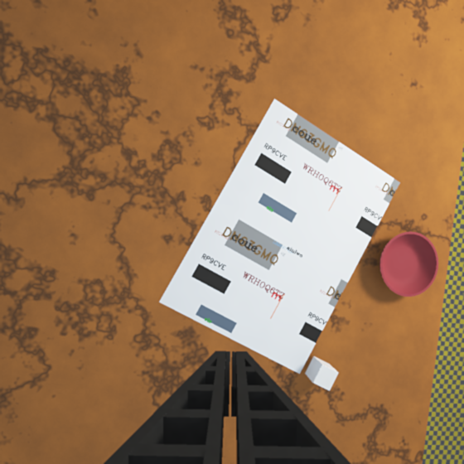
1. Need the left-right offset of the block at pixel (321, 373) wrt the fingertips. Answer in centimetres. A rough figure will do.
right: 11 cm
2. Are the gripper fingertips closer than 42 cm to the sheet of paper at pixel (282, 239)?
yes
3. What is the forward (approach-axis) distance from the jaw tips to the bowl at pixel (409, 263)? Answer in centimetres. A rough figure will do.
29 cm
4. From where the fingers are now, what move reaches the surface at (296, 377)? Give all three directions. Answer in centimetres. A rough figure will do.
right: 9 cm, down: 15 cm, forward: 26 cm
